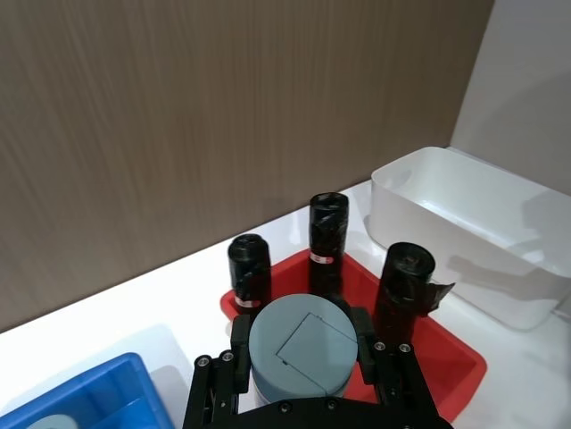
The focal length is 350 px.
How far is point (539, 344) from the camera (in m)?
0.449
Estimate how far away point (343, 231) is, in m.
0.423
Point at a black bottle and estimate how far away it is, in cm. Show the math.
Location: (248, 250)
Edges: (231, 276), (270, 272)
Apparent size = sqrt((270 - 231)**2 + (276 - 272)**2) = 39 px
Actual size ~ 4.0 cm
Distance = focal length * actual size / apparent size = 350 * 4.0 / 39 = 35.9 cm
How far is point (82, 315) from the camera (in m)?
0.484
